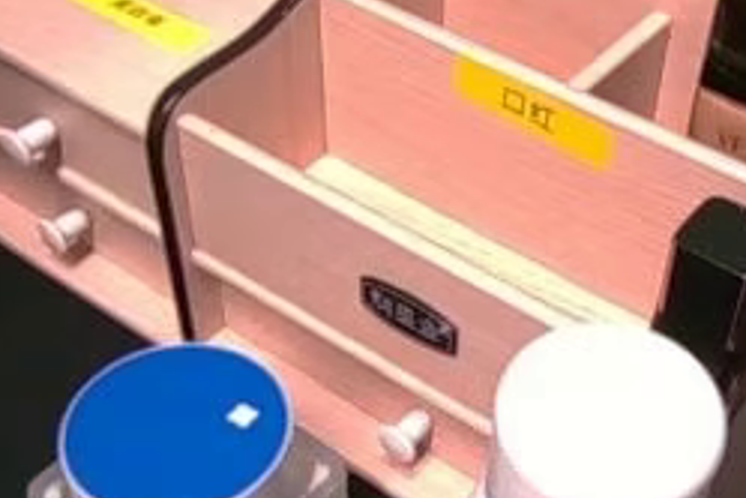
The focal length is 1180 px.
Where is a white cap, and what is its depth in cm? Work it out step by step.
Location: (609, 415)
Opposite edges: (496, 444), (714, 467)
Span in the image = √((714 − 496)² + (467 − 444)²) = 219 px
Physical span ≈ 3.2 cm
Depth = focal length × physical span ÷ span in the image = 1180 × 3.2 ÷ 219 = 17.2 cm
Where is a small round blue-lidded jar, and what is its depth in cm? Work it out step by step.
Location: (175, 436)
Opposite edges: (58, 457), (286, 457)
Span in the image = 286 − 58 = 228 px
Physical span ≈ 5.2 cm
Depth = focal length × physical span ÷ span in the image = 1180 × 5.2 ÷ 228 = 26.9 cm
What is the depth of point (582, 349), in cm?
18.4
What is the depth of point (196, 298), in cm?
34.6
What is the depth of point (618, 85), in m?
0.327
